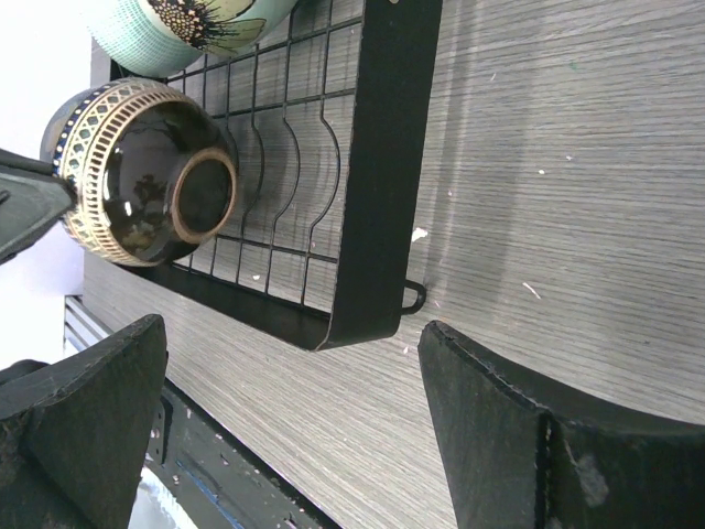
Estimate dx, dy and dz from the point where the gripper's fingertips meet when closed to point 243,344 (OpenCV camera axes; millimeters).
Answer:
(-68, 44, 225)

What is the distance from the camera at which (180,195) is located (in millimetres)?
252

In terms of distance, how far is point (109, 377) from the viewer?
0.10 metres

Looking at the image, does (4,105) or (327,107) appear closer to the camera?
(327,107)

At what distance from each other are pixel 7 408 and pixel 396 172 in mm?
175

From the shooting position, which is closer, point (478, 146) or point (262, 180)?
point (478, 146)

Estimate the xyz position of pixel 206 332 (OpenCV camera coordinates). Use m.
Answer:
(-0.131, 0.061, 0.415)

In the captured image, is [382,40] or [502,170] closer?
[382,40]

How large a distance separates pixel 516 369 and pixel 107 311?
61.8 cm

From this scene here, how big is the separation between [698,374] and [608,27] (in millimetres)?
132

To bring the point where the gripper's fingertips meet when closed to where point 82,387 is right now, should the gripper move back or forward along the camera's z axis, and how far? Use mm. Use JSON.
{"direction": "back", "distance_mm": 62}

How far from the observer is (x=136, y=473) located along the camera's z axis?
0.12 meters

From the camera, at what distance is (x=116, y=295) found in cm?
58.0

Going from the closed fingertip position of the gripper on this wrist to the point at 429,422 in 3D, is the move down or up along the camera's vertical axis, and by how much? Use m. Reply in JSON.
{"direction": "down", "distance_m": 0.062}

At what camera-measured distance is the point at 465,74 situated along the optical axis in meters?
0.23

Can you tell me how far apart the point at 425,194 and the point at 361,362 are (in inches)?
4.12

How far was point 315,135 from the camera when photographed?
0.31 m

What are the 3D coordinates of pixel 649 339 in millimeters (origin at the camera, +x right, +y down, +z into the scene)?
(108, 28, 186)

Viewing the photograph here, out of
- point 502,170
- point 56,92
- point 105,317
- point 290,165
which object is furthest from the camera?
point 56,92

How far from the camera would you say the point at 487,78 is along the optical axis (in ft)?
0.75

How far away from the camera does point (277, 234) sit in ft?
1.12

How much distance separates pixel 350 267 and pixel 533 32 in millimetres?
127

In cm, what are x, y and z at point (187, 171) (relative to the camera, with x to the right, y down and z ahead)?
(-9.0, -5.1, 25.3)

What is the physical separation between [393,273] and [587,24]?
0.13 metres

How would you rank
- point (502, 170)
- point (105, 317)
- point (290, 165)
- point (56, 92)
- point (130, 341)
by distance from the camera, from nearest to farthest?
point (130, 341)
point (502, 170)
point (290, 165)
point (105, 317)
point (56, 92)

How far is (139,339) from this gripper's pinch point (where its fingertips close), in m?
0.05

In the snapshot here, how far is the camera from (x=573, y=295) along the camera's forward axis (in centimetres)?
20.4
